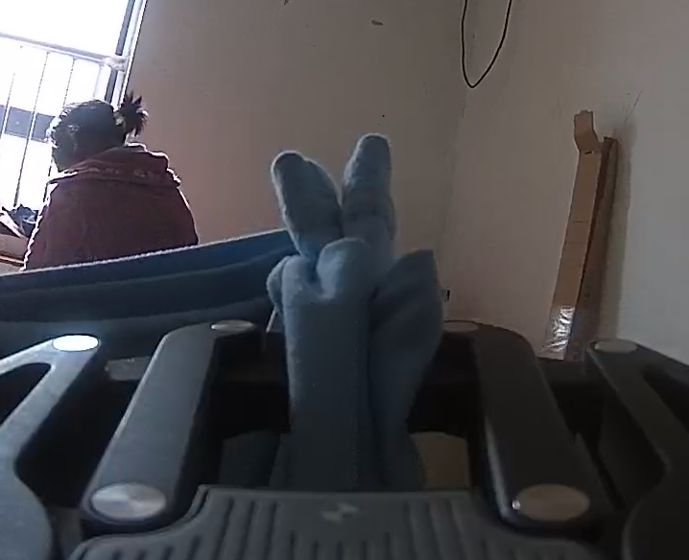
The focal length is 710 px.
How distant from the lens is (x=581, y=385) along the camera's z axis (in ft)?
0.275

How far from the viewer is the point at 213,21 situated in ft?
7.858

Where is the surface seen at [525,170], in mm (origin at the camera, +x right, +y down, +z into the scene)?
(583, -343, 2245)

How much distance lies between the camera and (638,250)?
5.683 feet

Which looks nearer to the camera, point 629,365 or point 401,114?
point 629,365

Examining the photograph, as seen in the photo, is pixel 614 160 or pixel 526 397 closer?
pixel 526 397

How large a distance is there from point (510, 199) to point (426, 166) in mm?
455

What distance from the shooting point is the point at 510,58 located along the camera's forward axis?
237.8cm

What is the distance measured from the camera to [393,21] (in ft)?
8.527

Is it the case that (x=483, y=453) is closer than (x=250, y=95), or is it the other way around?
(x=483, y=453)

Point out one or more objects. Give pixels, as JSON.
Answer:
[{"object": "blue cloth", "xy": [343, 263]}]

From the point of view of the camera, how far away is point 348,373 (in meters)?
0.091

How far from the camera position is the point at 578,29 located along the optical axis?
2041 mm

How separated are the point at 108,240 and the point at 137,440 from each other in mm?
1444

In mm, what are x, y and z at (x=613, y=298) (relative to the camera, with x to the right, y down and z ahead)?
(702, 69, 1801)

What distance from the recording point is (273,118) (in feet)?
8.143

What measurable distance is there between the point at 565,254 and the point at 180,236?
101.3 centimetres

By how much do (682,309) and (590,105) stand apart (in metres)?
0.708
